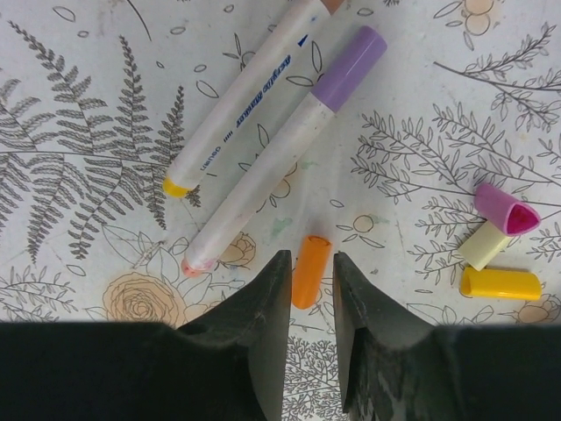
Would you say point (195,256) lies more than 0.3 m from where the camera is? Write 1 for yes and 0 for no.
0
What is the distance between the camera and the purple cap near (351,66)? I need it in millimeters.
Close to 135 mm.
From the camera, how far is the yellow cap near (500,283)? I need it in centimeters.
The depth is 15.1 cm.
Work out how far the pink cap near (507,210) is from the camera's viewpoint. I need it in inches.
About 4.8 in from the camera.
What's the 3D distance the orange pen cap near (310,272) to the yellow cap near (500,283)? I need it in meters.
I'd say 0.080 m.
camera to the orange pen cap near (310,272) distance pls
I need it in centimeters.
It's roughly 15.4 cm from the lens.
